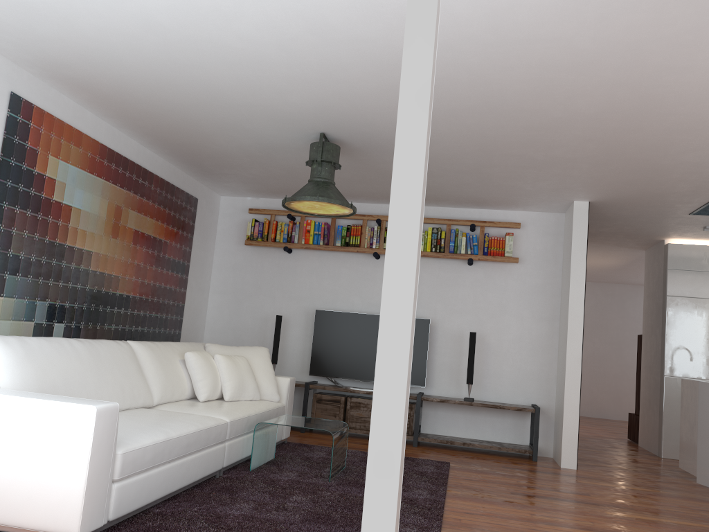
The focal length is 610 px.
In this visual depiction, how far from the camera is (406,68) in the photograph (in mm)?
1724

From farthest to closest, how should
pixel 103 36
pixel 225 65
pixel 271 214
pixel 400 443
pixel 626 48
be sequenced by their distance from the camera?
pixel 271 214, pixel 225 65, pixel 103 36, pixel 626 48, pixel 400 443

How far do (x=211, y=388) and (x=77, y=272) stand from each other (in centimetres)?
134

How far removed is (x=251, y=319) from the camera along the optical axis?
6905 mm

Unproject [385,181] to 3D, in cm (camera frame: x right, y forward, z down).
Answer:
(29, 586, -81)

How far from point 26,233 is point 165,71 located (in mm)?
1438

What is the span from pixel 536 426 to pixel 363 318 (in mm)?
2014

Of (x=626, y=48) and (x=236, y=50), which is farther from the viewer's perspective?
(x=236, y=50)

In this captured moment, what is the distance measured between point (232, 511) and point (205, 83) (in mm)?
2572

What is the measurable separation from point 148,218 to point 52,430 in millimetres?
3287

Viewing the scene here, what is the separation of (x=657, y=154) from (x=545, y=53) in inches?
70.9

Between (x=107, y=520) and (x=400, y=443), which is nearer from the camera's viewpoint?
(x=400, y=443)

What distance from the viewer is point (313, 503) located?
3.52 m

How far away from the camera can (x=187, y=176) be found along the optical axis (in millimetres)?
6324

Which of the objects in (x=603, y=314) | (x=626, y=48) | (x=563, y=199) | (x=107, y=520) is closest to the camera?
(x=107, y=520)

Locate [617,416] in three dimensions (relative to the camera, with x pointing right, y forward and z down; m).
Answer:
(4.82, 11.24, 2.76)

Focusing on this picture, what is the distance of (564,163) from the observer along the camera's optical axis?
4852 millimetres

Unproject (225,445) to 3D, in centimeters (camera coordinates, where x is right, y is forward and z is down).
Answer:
(-84, 399, 116)

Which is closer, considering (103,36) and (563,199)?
(103,36)

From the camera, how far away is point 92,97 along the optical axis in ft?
14.3

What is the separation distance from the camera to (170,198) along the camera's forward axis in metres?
5.97

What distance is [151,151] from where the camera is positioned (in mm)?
5585

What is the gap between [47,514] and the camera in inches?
99.0
